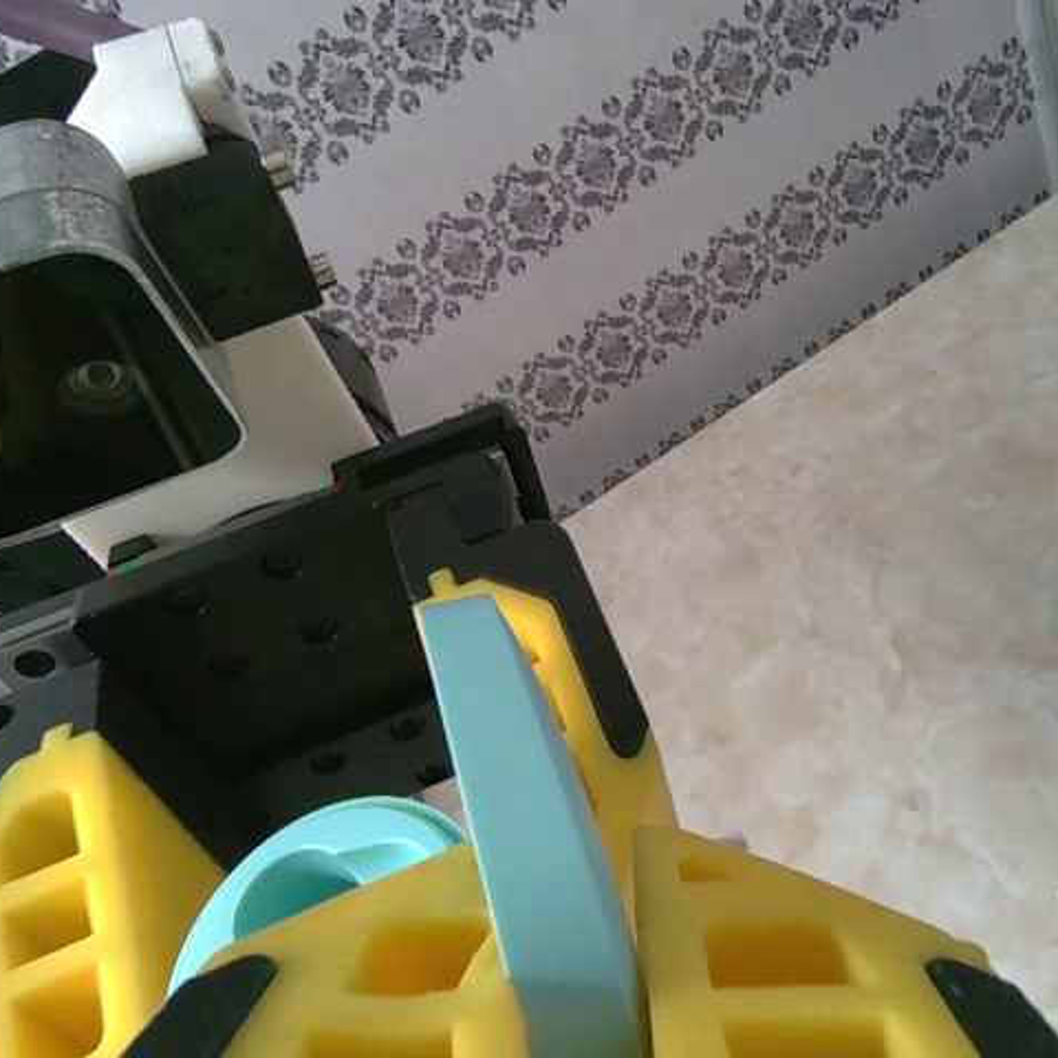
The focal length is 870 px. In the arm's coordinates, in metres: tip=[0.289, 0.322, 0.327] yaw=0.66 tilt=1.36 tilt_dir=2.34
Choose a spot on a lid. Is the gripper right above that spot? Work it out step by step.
Lid: at (536, 860)
Where the gripper would land: (608, 865)
Gap right in the picture ~ 0.009 m (measured in the arm's xy plane; from this camera angle, the point appears left of the landing spot)
Gap up in the picture ~ -0.017 m
Picture right, in the arm's axes = (cos(yaw), sin(yaw)) = (cos(0.66), sin(0.66)) = (0.790, 0.613)
Picture up, in the arm's axes = (-sin(yaw), cos(yaw)) = (-0.613, 0.790)
Move = gap right * picture right + gap up * picture up = 0.009 * (0.790, 0.613) + (-0.017) * (-0.613, 0.790) = (0.018, -0.008) m
New position = tip + move = (0.289, 0.322) + (0.018, -0.008) = (0.307, 0.314) m
Distance to move = sqrt(0.018**2 + (-0.008)**2) = 0.01970 m
Lined up (within 0.02 m)? 0.01970 < 0.02, so yes
